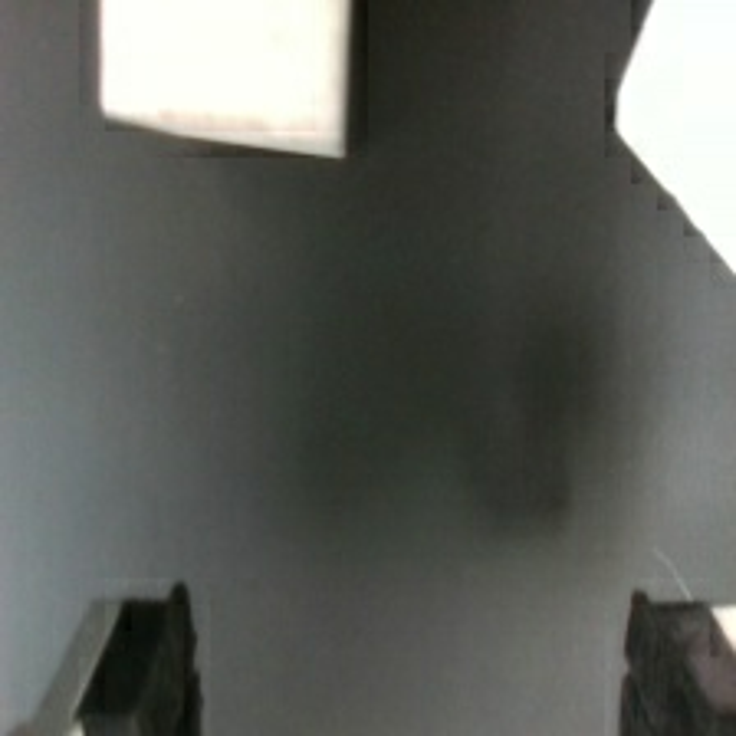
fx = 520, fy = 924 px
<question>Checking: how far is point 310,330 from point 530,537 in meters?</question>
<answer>0.050 m.</answer>
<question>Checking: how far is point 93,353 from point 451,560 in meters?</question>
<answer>0.074 m.</answer>
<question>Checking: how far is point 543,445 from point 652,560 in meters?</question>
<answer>0.027 m.</answer>
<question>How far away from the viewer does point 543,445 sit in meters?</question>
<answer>0.104 m.</answer>
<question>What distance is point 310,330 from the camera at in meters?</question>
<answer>0.101 m.</answer>
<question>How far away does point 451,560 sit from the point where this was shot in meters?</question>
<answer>0.106 m.</answer>
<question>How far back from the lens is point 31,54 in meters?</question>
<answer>0.095 m.</answer>
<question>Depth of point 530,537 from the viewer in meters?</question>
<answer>0.105 m.</answer>
